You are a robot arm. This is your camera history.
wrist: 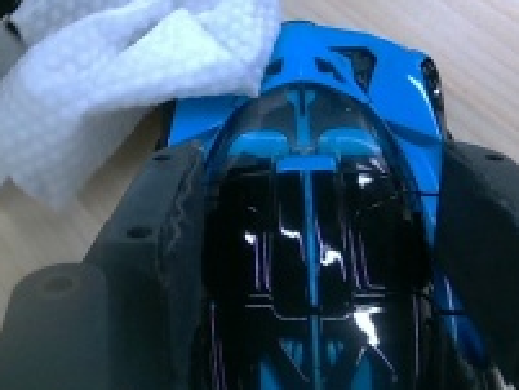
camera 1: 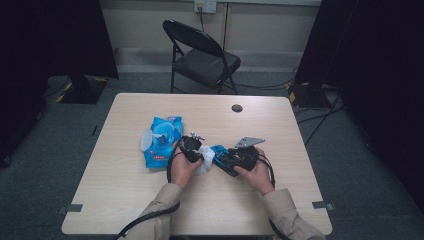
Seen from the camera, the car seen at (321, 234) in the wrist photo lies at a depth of 9.6 cm.
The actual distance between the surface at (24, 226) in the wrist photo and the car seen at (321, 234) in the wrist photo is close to 8.8 cm.
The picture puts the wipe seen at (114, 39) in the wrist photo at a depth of 13.5 cm.
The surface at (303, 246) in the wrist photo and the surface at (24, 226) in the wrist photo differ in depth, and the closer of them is the surface at (303, 246) in the wrist photo.
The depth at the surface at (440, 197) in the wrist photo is 9.2 cm.
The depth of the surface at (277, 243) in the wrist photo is 8.8 cm.
